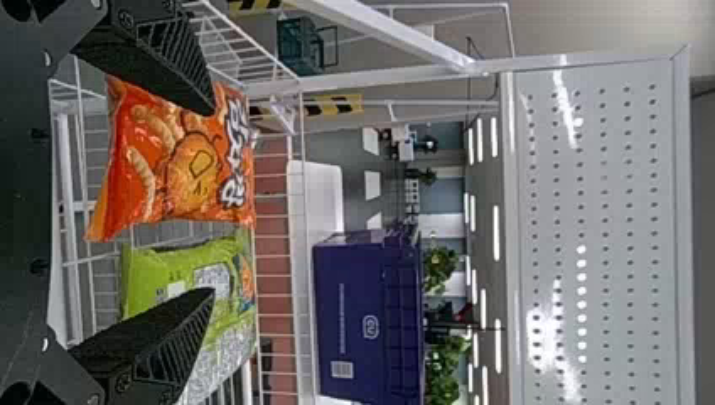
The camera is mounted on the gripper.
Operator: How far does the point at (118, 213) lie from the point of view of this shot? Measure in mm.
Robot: Approx. 261 millimetres
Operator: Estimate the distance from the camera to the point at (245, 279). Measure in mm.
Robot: Approx. 424 millimetres
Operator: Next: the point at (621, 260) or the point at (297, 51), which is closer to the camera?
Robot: The point at (621, 260)
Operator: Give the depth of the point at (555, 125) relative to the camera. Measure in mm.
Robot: Approx. 437 millimetres
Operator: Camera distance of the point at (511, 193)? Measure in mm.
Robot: Approx. 441 millimetres
